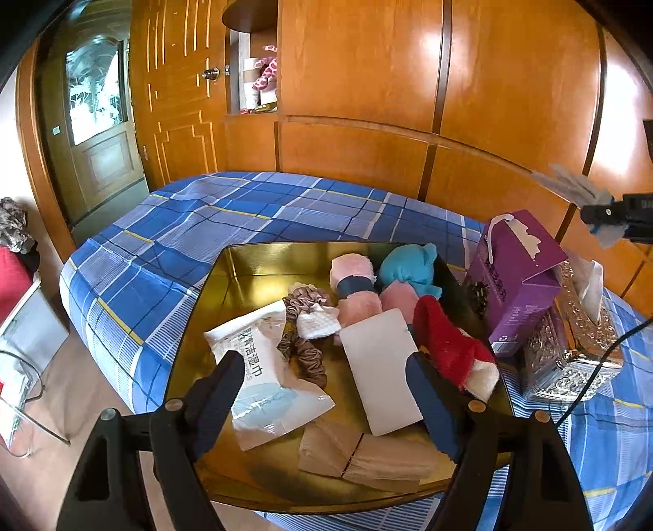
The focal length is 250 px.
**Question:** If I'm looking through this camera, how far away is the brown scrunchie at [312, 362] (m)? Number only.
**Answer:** 0.21

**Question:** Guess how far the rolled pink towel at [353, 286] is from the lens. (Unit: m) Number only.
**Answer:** 0.27

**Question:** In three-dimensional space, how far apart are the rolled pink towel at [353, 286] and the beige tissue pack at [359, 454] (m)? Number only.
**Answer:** 0.17

